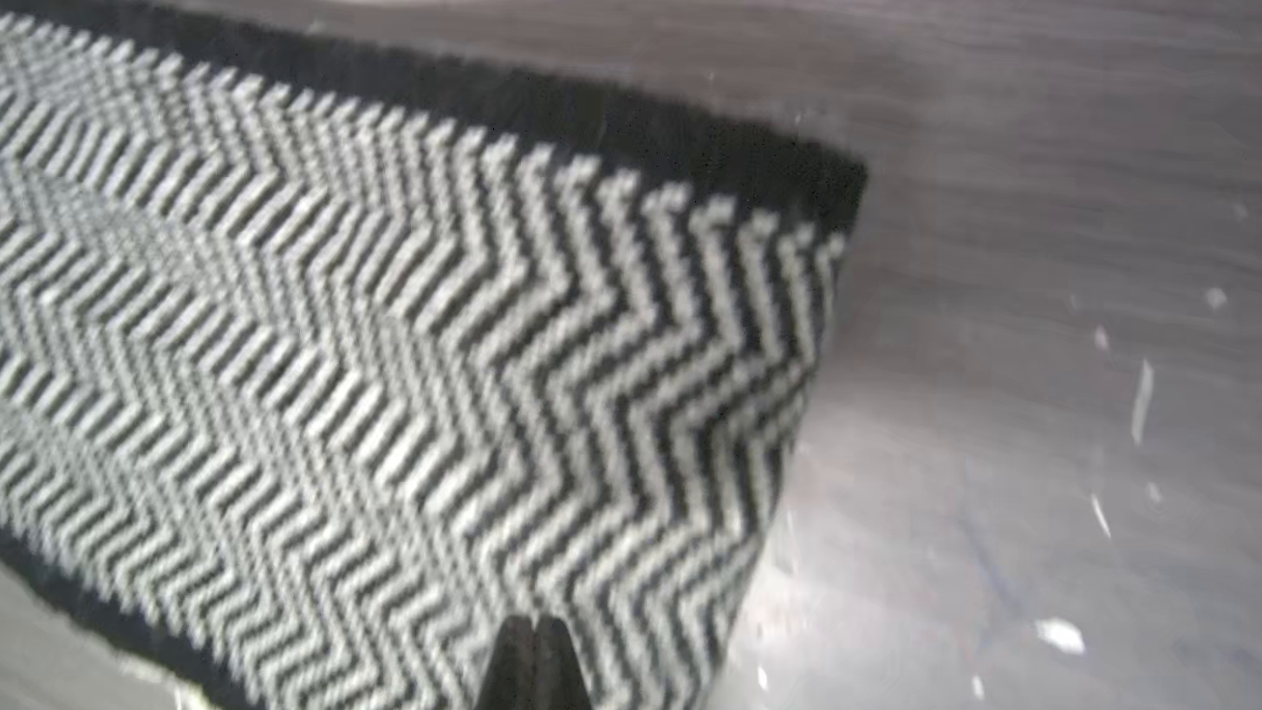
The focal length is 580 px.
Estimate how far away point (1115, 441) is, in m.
0.130
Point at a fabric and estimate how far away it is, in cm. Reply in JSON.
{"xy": [330, 342], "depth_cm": 16.0}
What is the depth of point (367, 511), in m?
0.163
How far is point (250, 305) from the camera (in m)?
0.168
